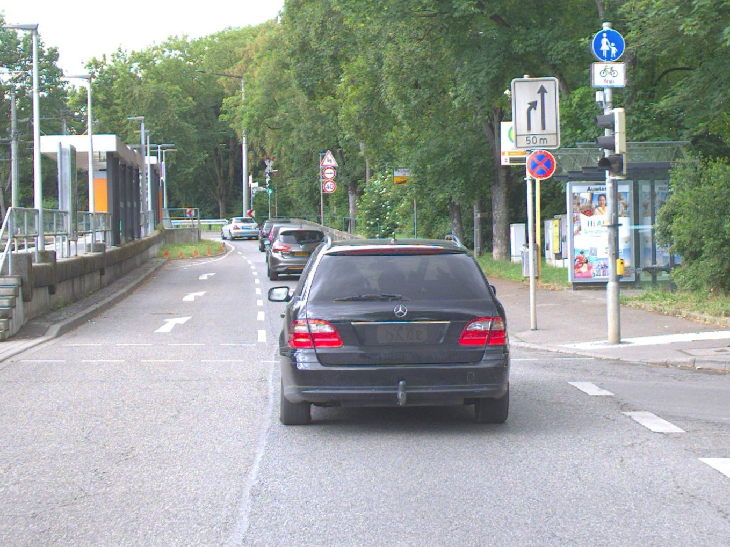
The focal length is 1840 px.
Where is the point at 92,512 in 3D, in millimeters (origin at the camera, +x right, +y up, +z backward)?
(-1454, -1270, -9880)

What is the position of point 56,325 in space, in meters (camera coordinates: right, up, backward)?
(-4.59, -0.77, -27.51)

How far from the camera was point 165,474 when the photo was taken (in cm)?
1158

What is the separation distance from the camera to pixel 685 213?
103 feet

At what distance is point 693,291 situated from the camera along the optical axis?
3219 centimetres

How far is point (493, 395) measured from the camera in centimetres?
1326

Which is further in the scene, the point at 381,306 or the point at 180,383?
the point at 180,383

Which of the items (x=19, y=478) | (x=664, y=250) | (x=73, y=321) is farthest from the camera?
(x=664, y=250)

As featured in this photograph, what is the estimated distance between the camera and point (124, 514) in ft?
32.3

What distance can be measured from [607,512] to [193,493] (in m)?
2.39

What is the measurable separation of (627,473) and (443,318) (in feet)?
6.86

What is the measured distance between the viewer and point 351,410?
1406 centimetres

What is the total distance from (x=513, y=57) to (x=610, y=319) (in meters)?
15.1

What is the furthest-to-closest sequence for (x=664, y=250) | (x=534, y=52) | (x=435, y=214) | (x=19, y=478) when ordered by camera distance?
(x=435, y=214)
(x=534, y=52)
(x=664, y=250)
(x=19, y=478)

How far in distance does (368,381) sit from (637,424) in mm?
2646

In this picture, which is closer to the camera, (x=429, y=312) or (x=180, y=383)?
(x=429, y=312)

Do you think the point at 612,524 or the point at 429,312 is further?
the point at 429,312

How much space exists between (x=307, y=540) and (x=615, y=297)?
26054 mm

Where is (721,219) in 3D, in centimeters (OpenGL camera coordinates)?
(570, 86, -2934)

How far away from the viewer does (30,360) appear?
21.5m

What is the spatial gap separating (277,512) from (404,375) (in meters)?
3.24

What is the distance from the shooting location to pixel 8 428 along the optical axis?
1422 centimetres

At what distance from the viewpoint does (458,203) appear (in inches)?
2427
